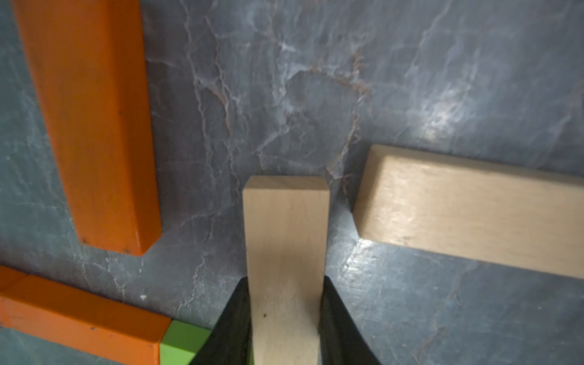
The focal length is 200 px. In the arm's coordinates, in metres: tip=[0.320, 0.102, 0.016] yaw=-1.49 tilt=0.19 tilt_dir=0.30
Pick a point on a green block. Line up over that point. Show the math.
Green block: pixel (185, 337)
Going straight down, the gripper lands at: (288, 293)
Error right in the image ≈ -0.057 m
Error up in the image ≈ -0.037 m
Image right, in the arm's axes = (cos(yaw), sin(yaw)) = (cos(-1.49), sin(-1.49)) = (0.081, -0.997)
Image up, in the arm's axes = (-sin(yaw), cos(yaw)) = (0.997, 0.081)
Move = error right × image right + error up × image up = -0.057 × (0.081, -0.997) + (-0.037) × (0.997, 0.081) = (-0.042, 0.054) m
Target = tip + move = (0.320, 0.102) + (-0.042, 0.054) = (0.278, 0.156) m
Length of the move = √((-0.042)² + 0.054²) = 0.068 m
Lined up already (within 0.02 m)? 0.068 ≥ 0.02, so no
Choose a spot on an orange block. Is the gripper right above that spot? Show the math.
Orange block: pixel (82, 38)
Going straight down, the gripper lands at: (288, 293)
Error right in the image ≈ -0.066 m
Error up in the image ≈ 0.096 m
Image right, in the arm's axes = (cos(yaw), sin(yaw)) = (cos(-1.49), sin(-1.49)) = (0.081, -0.997)
Image up, in the arm's axes = (-sin(yaw), cos(yaw)) = (0.997, 0.081)
Move = error right × image right + error up × image up = -0.066 × (0.081, -0.997) + 0.096 × (0.997, 0.081) = (0.090, 0.074) m
Target = tip + move = (0.320, 0.102) + (0.090, 0.074) = (0.410, 0.176) m
Length of the move = √(0.090² + 0.074²) = 0.117 m
Lined up (within 0.02 m)? 0.117 ≥ 0.02, so no
